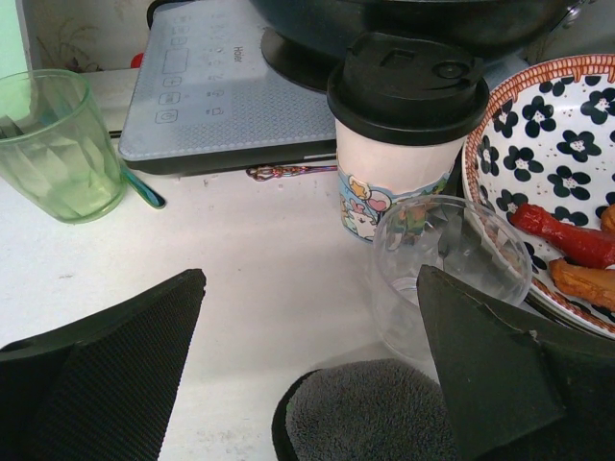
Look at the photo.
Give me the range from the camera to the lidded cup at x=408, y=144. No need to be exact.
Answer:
7 inches
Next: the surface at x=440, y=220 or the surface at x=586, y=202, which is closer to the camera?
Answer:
the surface at x=440, y=220
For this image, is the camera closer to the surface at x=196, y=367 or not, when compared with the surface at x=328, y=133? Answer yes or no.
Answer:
yes
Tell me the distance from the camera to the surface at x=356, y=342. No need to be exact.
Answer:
9 inches
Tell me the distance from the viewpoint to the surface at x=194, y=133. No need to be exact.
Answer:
11 inches
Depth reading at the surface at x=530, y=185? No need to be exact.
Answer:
10 inches
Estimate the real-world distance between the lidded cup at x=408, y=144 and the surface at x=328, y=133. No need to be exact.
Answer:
4 inches
